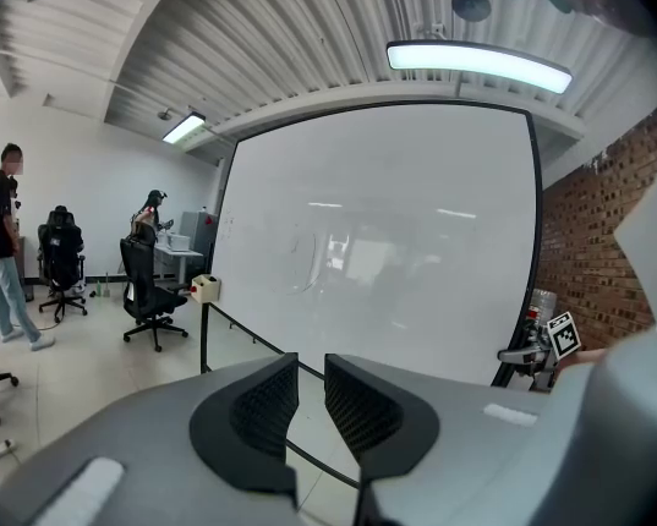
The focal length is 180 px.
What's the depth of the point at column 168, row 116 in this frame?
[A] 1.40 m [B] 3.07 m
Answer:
A
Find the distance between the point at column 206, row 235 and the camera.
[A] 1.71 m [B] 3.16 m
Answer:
B
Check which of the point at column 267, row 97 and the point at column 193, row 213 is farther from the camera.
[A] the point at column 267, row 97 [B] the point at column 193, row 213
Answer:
B
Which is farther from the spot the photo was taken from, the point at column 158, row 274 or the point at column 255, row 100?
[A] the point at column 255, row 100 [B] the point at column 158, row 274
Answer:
B
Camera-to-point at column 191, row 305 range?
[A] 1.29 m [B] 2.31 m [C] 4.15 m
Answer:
B
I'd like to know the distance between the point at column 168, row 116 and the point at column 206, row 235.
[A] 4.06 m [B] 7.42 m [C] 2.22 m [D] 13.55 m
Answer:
C
